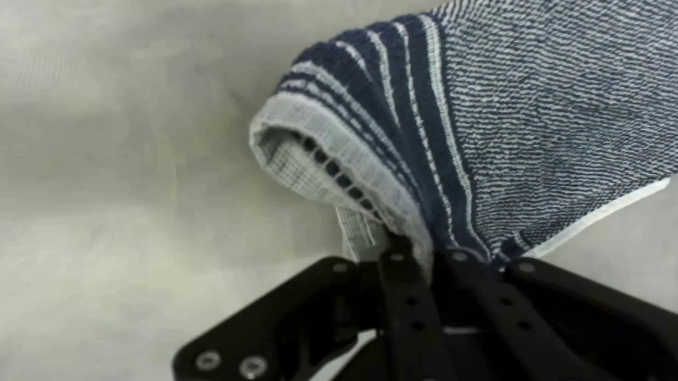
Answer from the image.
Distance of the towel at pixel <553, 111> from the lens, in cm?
Around 24.6 cm

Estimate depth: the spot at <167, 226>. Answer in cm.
Around 20.1 cm

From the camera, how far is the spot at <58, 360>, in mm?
Around 198 mm

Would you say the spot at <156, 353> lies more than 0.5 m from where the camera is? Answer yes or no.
No

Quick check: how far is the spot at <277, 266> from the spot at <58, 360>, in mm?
Around 117 mm

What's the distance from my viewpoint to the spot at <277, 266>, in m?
Around 0.233 m

